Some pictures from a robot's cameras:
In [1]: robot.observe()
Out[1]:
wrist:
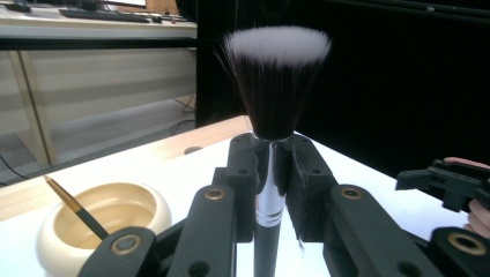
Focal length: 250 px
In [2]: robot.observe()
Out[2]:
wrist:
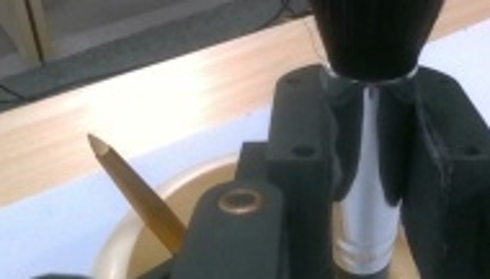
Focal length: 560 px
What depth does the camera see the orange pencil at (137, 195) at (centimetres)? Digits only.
14.1
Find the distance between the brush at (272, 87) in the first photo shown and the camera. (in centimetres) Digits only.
7.7
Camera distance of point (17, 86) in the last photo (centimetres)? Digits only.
144.1
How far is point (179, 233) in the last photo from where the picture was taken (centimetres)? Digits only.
14.9
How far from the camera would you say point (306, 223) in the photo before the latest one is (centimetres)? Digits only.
7.9
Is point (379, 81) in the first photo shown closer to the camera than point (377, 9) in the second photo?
no
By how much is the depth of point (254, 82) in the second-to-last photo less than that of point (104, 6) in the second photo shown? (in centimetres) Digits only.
150.0
